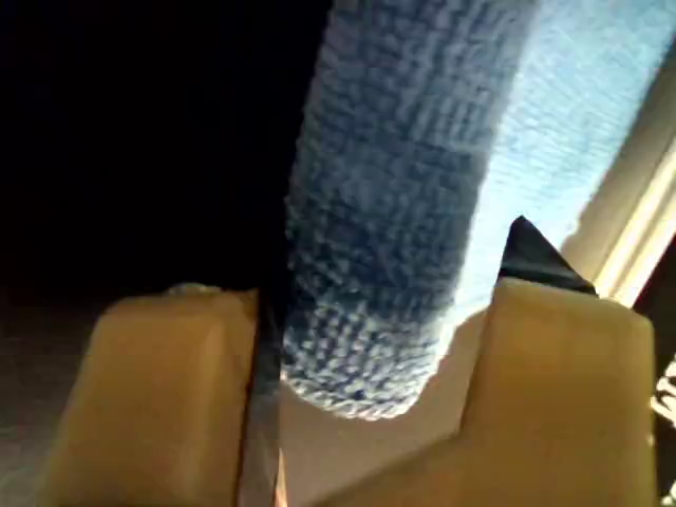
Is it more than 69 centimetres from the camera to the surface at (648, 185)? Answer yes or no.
No.

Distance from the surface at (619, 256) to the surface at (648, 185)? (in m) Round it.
roughly 0.04 metres

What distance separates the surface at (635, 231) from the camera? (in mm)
That's 320 millimetres.

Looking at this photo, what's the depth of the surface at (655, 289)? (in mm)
Estimated at 399 millimetres.

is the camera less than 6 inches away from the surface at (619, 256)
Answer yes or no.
No.

